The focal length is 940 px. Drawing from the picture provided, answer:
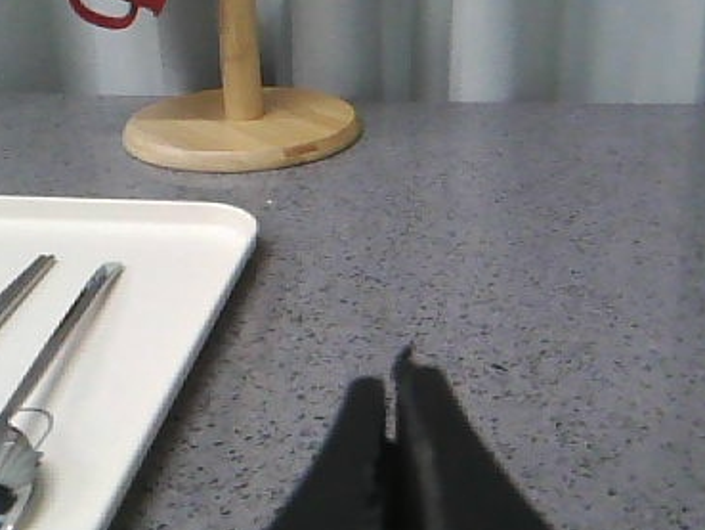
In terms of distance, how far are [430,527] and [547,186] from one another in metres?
0.454

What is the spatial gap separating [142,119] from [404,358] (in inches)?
12.46

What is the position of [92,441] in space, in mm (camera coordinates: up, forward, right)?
(-57, 320, -85)

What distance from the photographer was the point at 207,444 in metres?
0.317

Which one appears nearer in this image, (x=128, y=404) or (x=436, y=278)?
(x=128, y=404)

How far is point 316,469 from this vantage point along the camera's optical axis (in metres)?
0.091

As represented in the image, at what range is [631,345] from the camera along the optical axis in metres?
0.366

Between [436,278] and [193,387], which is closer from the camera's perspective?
[193,387]

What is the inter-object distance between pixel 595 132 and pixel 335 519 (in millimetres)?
552

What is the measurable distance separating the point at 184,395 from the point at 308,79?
385 mm

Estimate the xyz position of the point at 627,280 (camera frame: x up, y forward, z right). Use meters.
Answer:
(-0.007, 0.416, 0.122)

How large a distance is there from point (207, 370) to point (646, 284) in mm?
193

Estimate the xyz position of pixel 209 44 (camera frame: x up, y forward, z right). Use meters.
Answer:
(0.162, 0.688, -0.106)

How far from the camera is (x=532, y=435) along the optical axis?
0.317 m

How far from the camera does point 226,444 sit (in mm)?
317

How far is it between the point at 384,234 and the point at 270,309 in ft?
0.293

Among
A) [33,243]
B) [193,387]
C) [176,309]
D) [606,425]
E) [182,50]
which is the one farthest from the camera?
[182,50]

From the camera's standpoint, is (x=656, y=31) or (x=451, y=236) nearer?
(x=451, y=236)

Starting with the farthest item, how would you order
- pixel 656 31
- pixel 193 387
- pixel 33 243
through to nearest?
pixel 656 31, pixel 33 243, pixel 193 387

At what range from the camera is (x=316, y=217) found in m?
0.486

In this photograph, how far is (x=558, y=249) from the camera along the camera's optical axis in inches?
17.54

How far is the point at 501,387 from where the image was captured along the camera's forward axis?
34.2 centimetres

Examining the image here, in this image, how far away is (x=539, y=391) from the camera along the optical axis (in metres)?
0.339
